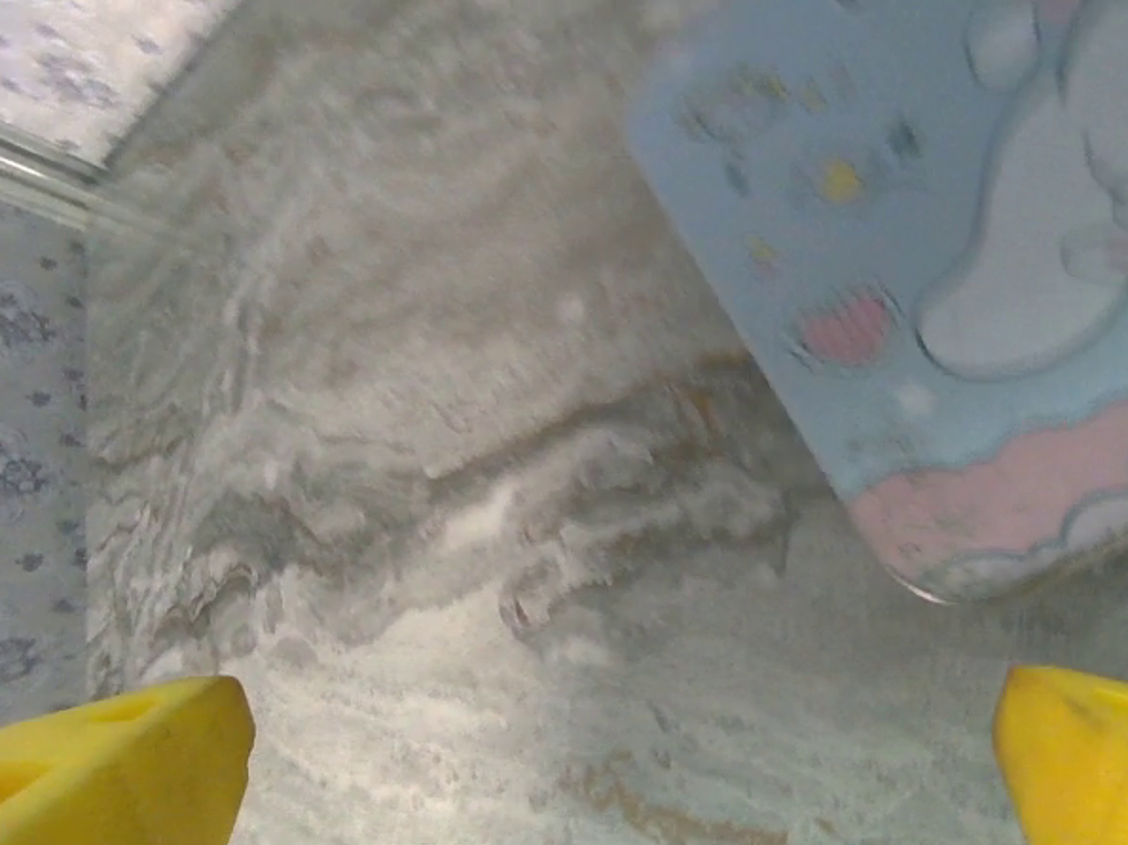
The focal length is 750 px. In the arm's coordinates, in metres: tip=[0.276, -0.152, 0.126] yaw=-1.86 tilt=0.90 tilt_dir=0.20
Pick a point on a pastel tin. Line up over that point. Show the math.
Pastel tin: at (977, 264)
Going straight down, the gripper lands at: (840, 687)
Offset right in the image ≈ 0.048 m
Offset up in the image ≈ 0.066 m
Image right, in the arm's axes = (cos(yaw), sin(yaw)) = (cos(-1.86), sin(-1.86)) = (-0.285, -0.958)
Image up, in the arm's axes = (-sin(yaw), cos(yaw)) = (0.958, -0.285)
Move = offset right × image right + offset up × image up = 0.048 × (-0.285, -0.958) + 0.066 × (0.958, -0.285) = (0.050, -0.065) m
New position = tip + move = (0.276, -0.152) + (0.050, -0.065) = (0.326, -0.217) m
Distance to move = √(0.050² + (-0.065)²) = 0.082 m
Lined up before moving (within 0.02 m)? 0.082 ≥ 0.02, so no
